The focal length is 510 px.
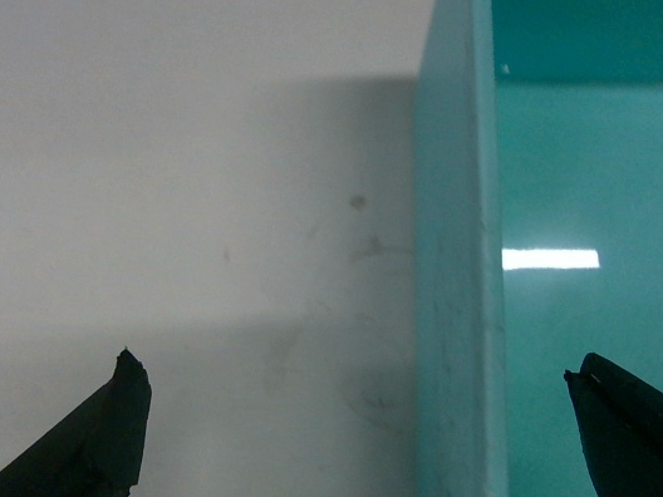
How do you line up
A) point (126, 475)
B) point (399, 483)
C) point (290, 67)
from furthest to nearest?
point (290, 67)
point (399, 483)
point (126, 475)

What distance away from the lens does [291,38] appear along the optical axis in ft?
0.67

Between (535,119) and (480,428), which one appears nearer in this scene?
(480,428)

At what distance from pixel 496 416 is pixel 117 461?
0.07m

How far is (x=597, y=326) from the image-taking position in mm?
181

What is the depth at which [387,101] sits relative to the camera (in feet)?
0.64

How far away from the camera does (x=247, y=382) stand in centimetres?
17.1

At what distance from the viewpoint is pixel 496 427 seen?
9.4cm

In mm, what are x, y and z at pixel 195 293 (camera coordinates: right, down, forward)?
(-48, 16, 177)

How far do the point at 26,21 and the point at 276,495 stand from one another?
0.20 metres

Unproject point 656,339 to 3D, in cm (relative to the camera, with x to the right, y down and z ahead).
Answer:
(11.5, 3.2, 18.1)

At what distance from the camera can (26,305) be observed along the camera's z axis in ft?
0.57

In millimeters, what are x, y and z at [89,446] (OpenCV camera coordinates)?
(-36, 30, 74)

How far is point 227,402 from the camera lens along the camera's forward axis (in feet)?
0.55

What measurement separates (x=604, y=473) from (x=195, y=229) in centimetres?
14.3

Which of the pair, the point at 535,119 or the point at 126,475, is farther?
the point at 535,119

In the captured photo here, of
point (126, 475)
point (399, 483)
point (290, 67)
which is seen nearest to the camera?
point (126, 475)

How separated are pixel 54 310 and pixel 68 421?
0.11 meters

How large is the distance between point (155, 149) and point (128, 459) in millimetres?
130

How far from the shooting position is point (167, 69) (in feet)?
0.65

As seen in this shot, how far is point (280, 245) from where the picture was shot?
18.3cm

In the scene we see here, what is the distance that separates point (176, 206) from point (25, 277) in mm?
58

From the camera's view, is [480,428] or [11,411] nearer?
[480,428]
